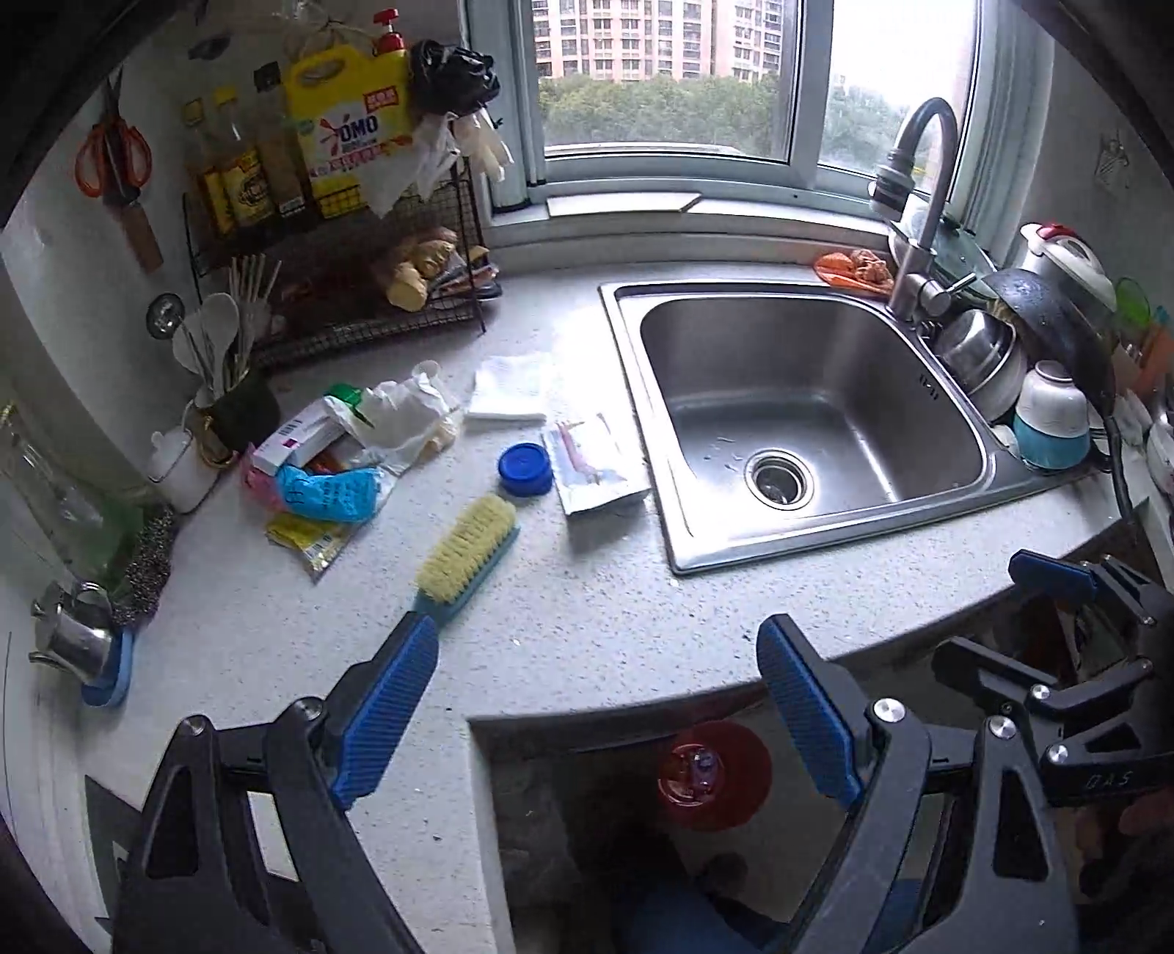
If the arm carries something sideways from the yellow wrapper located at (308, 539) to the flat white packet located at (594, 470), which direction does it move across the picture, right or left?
Right.
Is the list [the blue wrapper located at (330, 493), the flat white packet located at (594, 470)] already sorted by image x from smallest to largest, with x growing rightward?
Yes.
